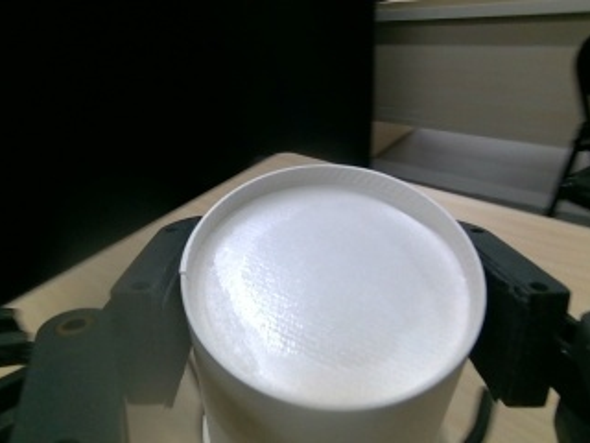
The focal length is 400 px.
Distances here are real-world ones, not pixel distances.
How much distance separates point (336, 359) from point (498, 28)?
1.56 metres

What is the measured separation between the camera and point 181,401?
0.33 m

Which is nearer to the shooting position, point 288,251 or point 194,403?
point 288,251

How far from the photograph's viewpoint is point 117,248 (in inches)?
21.47

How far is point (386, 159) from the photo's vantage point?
203.4 centimetres

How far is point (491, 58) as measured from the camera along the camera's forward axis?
1.39 metres

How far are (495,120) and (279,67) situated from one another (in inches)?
34.53

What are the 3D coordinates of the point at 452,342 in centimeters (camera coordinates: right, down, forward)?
(2.7, 2.1, 6.9)

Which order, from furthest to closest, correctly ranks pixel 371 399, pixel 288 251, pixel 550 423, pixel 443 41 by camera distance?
pixel 443 41
pixel 550 423
pixel 288 251
pixel 371 399

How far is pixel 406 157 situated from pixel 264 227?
2.02m

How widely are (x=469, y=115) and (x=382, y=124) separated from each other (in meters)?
0.58

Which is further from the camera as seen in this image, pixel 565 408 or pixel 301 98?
pixel 301 98

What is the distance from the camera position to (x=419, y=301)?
0.07 meters

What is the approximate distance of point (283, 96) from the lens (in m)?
1.14

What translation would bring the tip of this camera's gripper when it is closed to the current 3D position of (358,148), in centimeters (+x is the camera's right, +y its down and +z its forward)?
(22.7, -27.3, 136.5)

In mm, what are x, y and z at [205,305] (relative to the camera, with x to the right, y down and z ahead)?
(-17, 16, 74)

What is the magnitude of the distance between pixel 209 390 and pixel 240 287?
0.065 feet

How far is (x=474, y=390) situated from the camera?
11.83 inches

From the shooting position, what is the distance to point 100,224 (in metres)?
0.87

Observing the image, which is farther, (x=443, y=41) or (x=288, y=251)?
(x=443, y=41)

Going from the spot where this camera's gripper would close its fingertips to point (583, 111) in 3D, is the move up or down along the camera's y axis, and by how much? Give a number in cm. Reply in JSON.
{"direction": "up", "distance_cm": 24.9}

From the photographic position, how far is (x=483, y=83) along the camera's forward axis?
1452mm

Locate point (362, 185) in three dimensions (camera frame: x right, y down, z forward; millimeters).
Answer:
(16, -9, 96)

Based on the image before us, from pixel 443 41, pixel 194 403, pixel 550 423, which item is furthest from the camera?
pixel 443 41

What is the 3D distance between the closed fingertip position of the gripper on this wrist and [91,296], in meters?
0.44

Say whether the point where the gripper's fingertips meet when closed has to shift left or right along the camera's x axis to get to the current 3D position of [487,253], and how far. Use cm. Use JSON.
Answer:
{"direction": "right", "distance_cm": 3.4}

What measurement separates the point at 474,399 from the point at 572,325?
26.4cm
